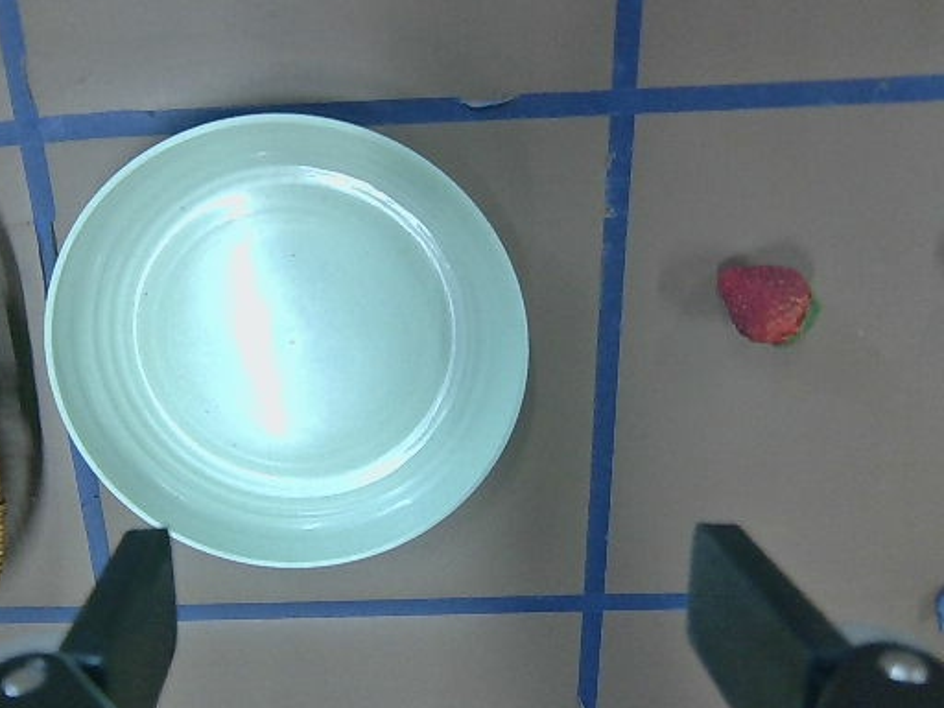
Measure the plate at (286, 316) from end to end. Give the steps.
True size ≈ 19.5 cm
Opposite edges: (45, 340), (526, 340)
Size in pixels = 526 − 45 = 481 px
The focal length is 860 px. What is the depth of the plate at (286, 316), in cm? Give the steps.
Depth = focal length × true size ÷ size in pixels = 860 × 19.5 ÷ 481 = 34.9 cm
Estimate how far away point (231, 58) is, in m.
0.33
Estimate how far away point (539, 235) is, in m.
0.36
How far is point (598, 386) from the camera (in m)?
0.38
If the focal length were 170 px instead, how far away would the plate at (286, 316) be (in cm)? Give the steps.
Depth = focal length × true size ÷ size in pixels = 170 × 19.5 ÷ 481 = 6.9 cm
